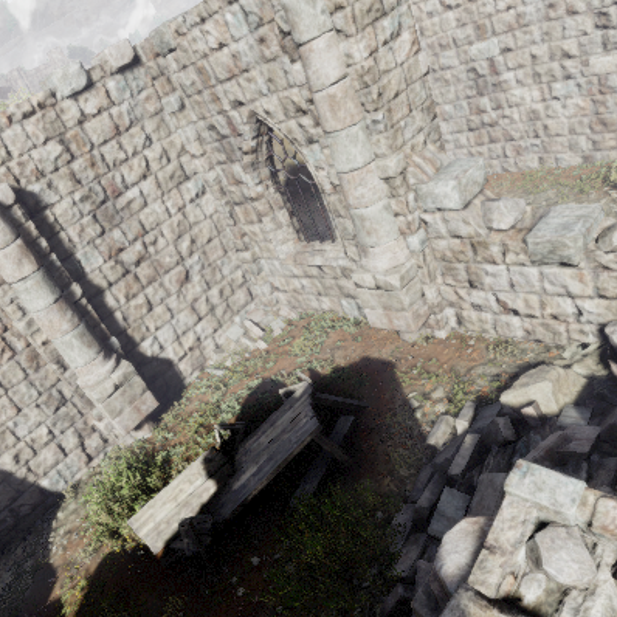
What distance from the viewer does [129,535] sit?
26.2 ft

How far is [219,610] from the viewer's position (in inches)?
247

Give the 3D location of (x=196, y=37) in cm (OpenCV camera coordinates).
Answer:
(-205, -475, 908)

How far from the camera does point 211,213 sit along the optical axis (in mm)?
11486

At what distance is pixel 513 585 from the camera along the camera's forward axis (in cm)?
358

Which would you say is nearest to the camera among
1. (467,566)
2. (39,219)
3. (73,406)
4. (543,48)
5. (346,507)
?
(467,566)

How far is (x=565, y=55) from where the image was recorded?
12.1m

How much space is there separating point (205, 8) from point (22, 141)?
388cm

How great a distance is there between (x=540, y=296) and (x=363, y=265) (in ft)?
9.08

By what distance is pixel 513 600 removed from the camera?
3.49 m

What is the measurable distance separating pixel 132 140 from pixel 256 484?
7223 millimetres

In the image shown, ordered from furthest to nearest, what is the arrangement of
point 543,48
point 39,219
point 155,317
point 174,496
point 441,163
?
point 543,48
point 155,317
point 39,219
point 441,163
point 174,496

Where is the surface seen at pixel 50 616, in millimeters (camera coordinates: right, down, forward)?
(-4147, 4945, 7115)

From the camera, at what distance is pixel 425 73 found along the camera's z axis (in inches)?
317

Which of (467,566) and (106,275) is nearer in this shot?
(467,566)

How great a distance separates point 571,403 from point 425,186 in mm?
3699

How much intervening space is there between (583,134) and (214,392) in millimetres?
10359

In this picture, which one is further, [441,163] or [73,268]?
[73,268]

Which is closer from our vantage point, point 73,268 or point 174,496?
point 174,496

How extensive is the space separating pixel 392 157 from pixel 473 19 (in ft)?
23.6

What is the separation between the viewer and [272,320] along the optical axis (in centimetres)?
1230

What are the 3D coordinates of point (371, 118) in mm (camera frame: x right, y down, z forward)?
(841, -2691, 7585)

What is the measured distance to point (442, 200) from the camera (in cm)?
796
